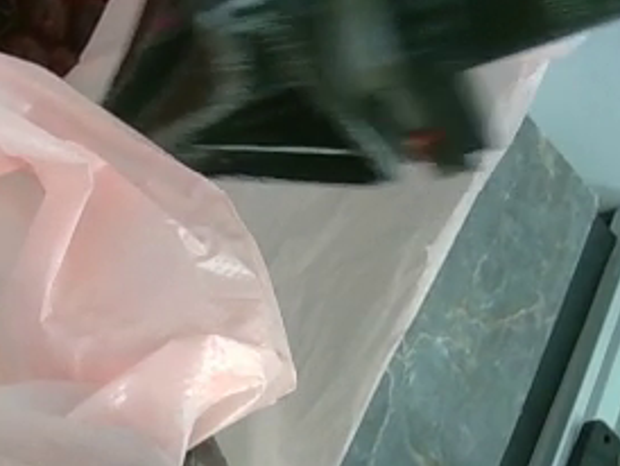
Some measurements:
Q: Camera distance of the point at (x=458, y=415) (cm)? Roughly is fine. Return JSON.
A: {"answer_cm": 54}
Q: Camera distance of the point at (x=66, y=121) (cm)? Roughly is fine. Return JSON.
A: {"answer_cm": 14}
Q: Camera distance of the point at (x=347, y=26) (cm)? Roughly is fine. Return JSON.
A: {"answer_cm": 15}
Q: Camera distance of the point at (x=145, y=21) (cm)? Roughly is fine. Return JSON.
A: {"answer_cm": 21}
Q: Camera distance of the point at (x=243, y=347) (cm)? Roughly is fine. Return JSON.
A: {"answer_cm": 14}
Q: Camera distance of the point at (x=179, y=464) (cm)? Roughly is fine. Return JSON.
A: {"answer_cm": 12}
